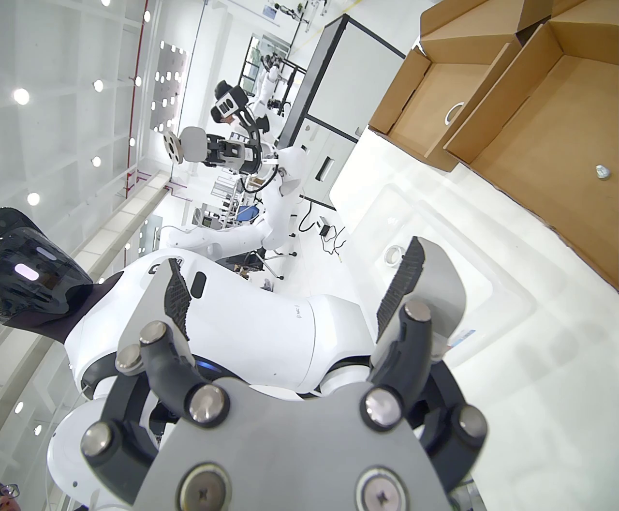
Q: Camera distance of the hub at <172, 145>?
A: Approximately 39.7 cm.
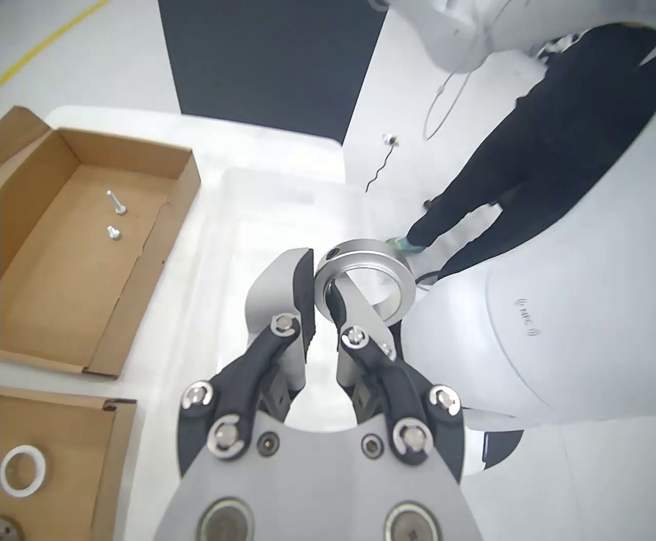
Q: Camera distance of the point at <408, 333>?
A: Approximately 40.3 cm.
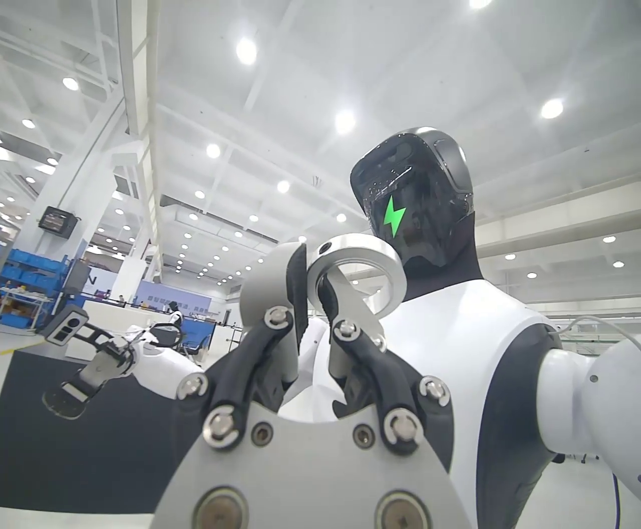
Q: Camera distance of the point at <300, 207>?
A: Approximately 649.1 cm.
